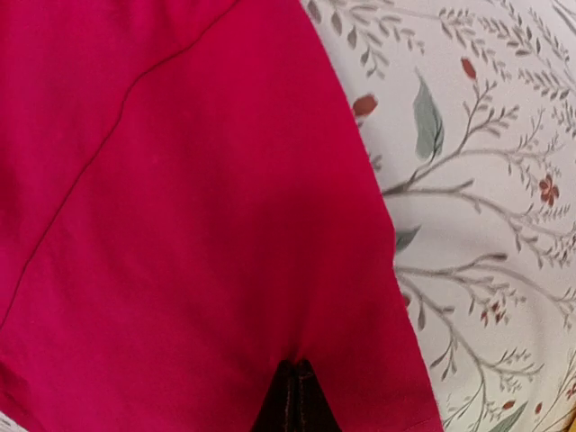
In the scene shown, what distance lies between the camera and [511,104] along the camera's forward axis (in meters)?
0.10

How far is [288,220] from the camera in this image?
0.308 feet

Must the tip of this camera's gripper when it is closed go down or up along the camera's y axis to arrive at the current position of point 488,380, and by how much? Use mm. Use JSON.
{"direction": "down", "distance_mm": 18}

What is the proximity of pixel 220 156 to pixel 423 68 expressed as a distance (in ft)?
0.25

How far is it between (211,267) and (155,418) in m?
0.07

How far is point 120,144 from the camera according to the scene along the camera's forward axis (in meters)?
0.09

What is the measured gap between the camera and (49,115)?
88 mm

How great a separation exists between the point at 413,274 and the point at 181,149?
0.09 metres

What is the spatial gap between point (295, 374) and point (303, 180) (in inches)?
2.29

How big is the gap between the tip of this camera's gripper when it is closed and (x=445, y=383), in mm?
61

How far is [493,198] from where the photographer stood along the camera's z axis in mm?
96

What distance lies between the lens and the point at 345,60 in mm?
91

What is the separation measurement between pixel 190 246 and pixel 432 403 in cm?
10.8

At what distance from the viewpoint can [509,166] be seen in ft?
0.32

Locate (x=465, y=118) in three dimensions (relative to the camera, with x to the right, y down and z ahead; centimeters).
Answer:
(6.3, -3.5, 9.4)

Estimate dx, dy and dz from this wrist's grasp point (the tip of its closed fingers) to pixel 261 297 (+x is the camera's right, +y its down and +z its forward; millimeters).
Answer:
(-10, -26, 0)

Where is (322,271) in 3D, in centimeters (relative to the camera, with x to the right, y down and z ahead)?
(1.0, 1.7, 9.3)

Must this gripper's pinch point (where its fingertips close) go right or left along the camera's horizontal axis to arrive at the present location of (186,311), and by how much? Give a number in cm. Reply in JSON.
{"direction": "left", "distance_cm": 3.5}

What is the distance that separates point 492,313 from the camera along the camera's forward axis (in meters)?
0.10

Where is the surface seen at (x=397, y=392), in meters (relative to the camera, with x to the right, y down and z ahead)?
(0.039, 0.064, 0.093)

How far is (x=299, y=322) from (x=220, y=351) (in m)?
0.03

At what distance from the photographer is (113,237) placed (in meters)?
0.09
